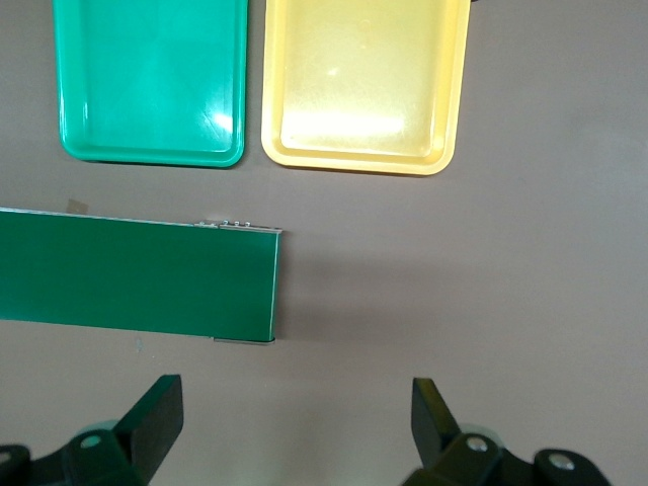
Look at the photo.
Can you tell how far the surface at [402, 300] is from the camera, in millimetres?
595 mm
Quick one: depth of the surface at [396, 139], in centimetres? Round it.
56 cm
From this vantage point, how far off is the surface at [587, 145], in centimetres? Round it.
56 cm
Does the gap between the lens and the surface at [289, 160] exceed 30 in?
no
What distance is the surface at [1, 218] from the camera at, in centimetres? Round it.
50 cm
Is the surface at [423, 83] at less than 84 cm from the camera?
yes
